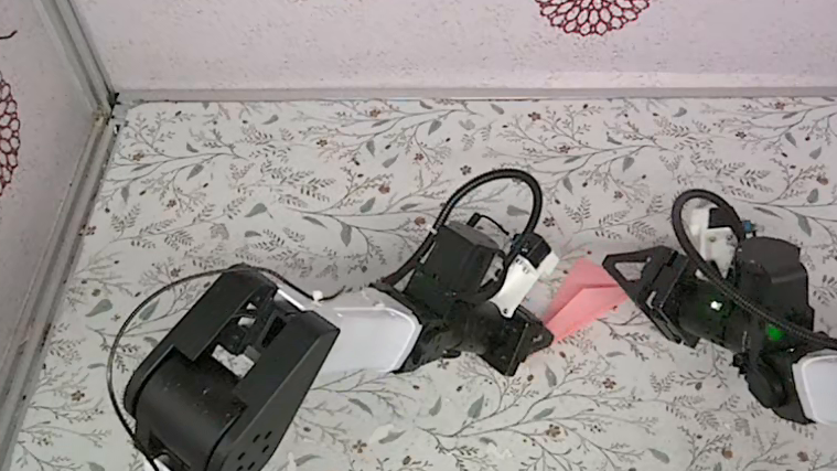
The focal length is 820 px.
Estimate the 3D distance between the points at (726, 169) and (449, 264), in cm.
53.2
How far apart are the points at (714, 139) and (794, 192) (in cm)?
13.3
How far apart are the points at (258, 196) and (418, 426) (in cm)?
39.9
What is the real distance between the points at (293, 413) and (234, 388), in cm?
4.8
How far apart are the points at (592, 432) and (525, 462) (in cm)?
8.3
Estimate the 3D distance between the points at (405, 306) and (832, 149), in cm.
74.7
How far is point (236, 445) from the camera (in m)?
0.509
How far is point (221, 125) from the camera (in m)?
1.210
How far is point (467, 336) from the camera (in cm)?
84.3
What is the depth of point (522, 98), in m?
1.249
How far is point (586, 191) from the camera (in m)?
1.133
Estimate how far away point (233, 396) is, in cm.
52.9
